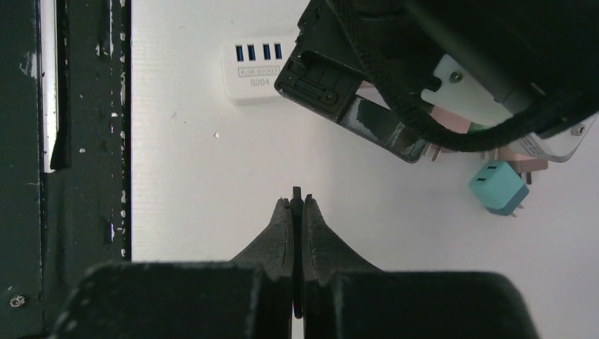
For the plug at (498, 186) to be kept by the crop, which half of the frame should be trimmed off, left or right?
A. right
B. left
B
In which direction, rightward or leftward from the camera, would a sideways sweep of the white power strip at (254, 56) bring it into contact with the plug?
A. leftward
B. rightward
B
